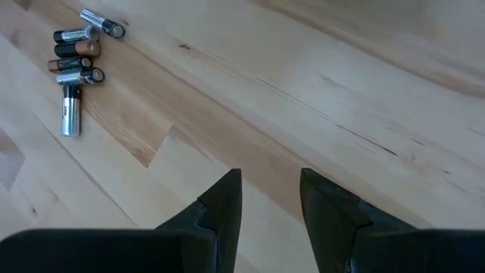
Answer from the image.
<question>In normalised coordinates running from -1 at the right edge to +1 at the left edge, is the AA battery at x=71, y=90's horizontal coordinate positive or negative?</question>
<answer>Positive</answer>
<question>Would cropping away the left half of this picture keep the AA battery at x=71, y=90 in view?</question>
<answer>No</answer>
